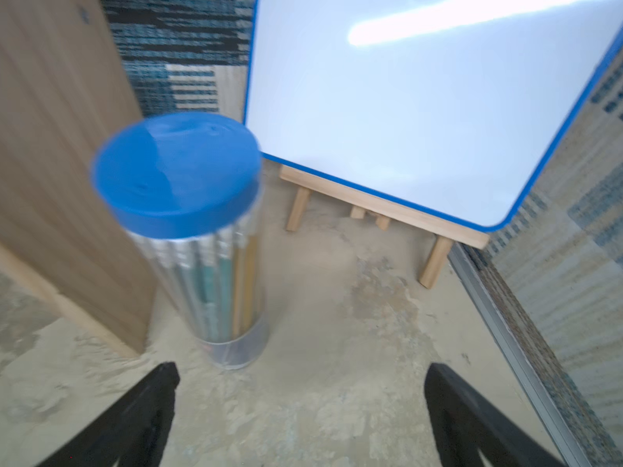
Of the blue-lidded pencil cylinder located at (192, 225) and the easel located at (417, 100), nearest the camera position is the blue-lidded pencil cylinder.
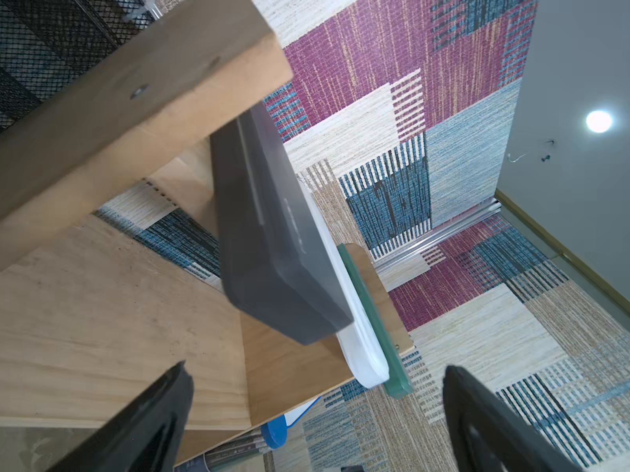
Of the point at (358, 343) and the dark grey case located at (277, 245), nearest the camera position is the dark grey case located at (277, 245).
